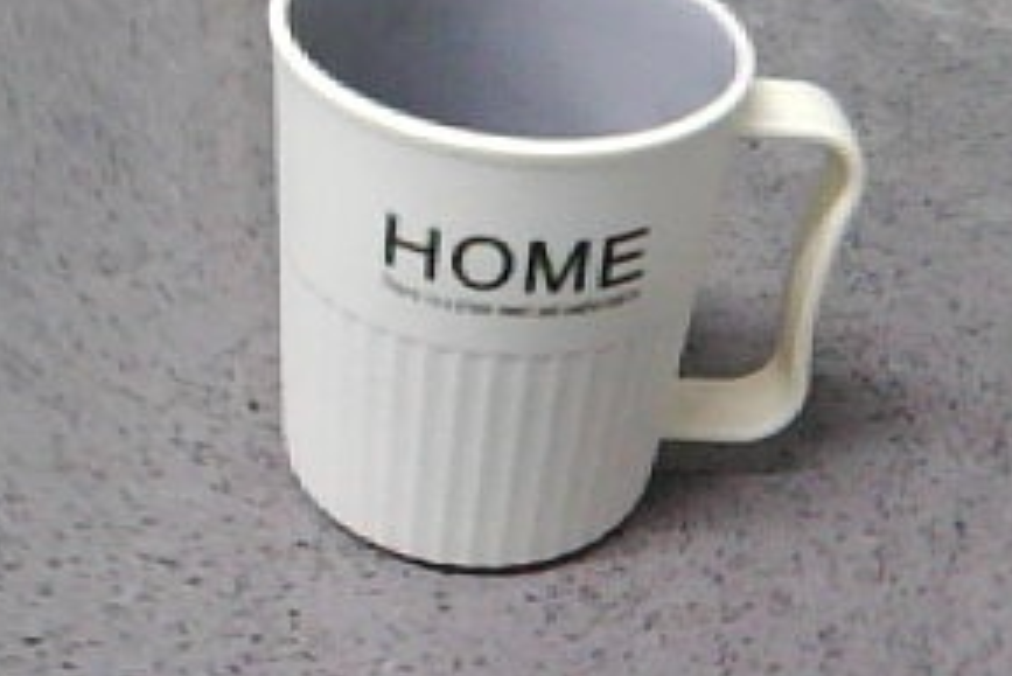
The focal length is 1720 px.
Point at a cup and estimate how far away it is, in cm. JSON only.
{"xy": [513, 103], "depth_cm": 33.9}
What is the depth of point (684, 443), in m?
0.367
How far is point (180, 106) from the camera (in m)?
0.441
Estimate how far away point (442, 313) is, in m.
0.285
